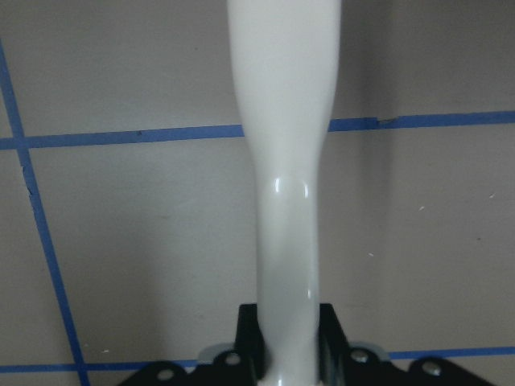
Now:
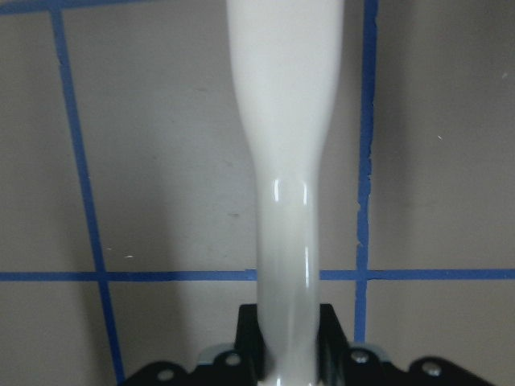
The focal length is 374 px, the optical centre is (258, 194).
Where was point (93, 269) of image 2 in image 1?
[71, 362]
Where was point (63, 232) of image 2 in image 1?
[41, 333]
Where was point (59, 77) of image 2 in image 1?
[32, 206]
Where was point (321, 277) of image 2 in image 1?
hidden
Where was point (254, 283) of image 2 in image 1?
hidden
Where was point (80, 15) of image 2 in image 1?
[50, 156]
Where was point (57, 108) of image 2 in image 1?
[31, 231]
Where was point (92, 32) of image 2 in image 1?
[62, 170]
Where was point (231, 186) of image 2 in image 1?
[195, 294]
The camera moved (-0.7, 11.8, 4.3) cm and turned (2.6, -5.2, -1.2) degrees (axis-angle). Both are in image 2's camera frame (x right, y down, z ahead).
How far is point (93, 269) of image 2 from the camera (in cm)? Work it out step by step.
In image 1: (71, 362)
Lens distortion: small
Corrected for the turn = (71, 362) rotated by (-2.6, 5.2, 1.2) degrees = (105, 372)
Parallax in y = 372 - 269 = 103 px
Pixels from centre = 372 - 194 = 178 px
Depth = (focal length * move down - pixels from centre * move ahead) / parallax = (374 * 11.8 - 178 * 4.3) / 103 = (4413.2 - 765.4) / 103 = 3647.8 / 103 = 35.4 cm
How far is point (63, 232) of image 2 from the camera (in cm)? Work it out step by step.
In image 1: (41, 333)
Lens distortion: small
Corrected for the turn = (41, 333) rotated by (-2.6, 5.2, 1.2) degrees = (78, 341)
Parallax in y = 341 - 232 = 109 px
Pixels from centre = 341 - 194 = 147 px
Depth = (focal length * move down - pixels from centre * move ahead) / parallax = (374 * 11.8 - 147 * 4.3) / 109 = (4413.2 - 632.1) / 109 = 3781.1 / 109 = 34.7 cm
